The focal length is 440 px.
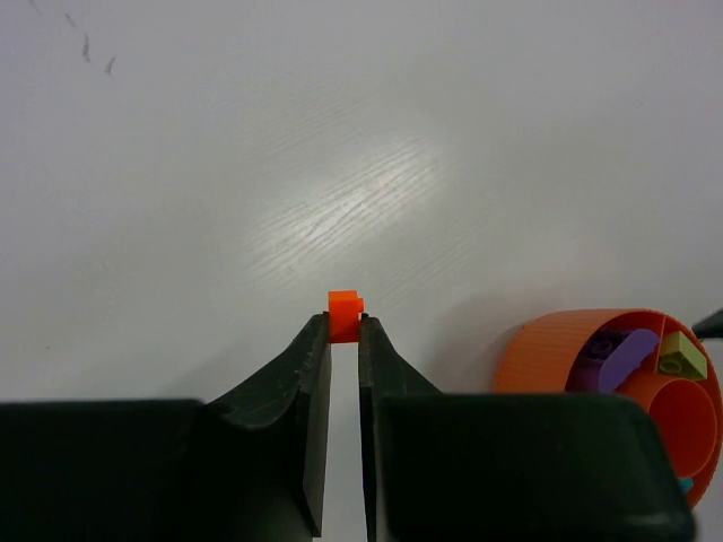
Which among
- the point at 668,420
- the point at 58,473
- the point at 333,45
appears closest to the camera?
the point at 58,473

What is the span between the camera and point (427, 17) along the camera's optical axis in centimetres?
37.8

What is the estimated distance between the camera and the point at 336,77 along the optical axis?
34.8cm

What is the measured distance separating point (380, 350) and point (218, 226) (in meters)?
0.237

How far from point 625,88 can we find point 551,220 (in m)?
0.172

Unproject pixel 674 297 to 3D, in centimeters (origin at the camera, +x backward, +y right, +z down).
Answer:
(-43.8, 30.9, 2.6)

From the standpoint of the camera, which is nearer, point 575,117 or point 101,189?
point 101,189

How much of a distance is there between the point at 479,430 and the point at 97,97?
13.71 inches

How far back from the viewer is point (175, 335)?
29.8 cm

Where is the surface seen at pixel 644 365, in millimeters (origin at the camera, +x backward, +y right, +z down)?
(-304, 193, 65)

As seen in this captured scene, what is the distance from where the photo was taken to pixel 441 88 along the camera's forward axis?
377mm

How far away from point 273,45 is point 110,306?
0.223 metres

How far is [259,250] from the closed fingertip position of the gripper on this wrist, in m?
0.187

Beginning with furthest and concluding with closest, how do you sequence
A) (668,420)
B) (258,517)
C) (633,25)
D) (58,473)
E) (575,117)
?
(633,25)
(575,117)
(668,420)
(258,517)
(58,473)

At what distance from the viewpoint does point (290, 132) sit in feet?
1.095

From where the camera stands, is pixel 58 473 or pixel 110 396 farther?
pixel 110 396

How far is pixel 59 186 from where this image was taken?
0.284 metres

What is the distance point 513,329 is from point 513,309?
1.6 cm

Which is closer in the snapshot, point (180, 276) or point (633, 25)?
point (180, 276)

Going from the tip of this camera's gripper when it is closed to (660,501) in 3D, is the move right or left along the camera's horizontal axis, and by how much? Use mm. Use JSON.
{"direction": "right", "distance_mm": 26}

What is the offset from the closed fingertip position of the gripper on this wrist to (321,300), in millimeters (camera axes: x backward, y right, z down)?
(-181, -26, 3)

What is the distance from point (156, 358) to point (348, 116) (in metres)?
0.226

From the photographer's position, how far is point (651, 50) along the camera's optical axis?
1.500ft

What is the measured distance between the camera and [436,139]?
0.371 meters

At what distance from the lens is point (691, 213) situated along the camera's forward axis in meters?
0.456

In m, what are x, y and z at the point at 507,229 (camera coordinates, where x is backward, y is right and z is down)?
(-0.385, 0.124, -0.036)

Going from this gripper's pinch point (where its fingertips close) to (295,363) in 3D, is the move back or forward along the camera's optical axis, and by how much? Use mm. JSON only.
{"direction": "back", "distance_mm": 49}
